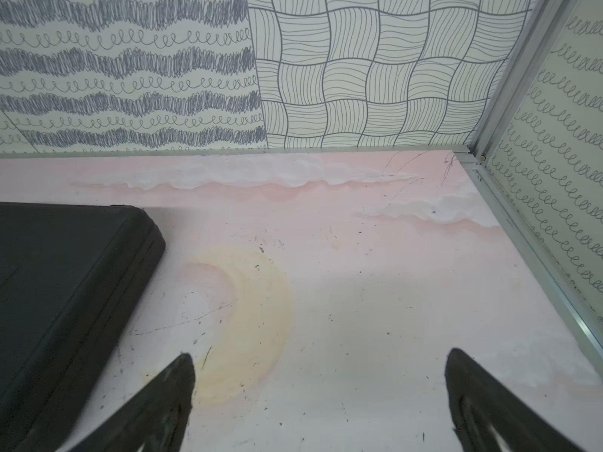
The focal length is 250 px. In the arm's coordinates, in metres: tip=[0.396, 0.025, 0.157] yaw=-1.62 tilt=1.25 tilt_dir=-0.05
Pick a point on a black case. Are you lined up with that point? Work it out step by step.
Black case: pixel (57, 267)
Spot straight below the gripper: (314, 431)
Gap right in the image ~ -0.215 m
Gap up in the image ~ 0.090 m
Image right, in the arm's axes = (cos(yaw), sin(yaw)) = (cos(-1.62), sin(-1.62)) = (-0.049, -0.999)
Image up, in the arm's axes = (-sin(yaw), cos(yaw)) = (0.999, -0.049)
Move = gap right * image right + gap up * image up = -0.215 * (-0.049, -0.999) + 0.090 * (0.999, -0.049) = (0.100, 0.210) m
Target = tip + move = (0.396, 0.025) + (0.100, 0.210) = (0.496, 0.235) m
Distance to move = sqrt(0.100**2 + 0.210**2) = 0.233 m
Lined up (within 0.02 m)? 0.233 >= 0.02, so no
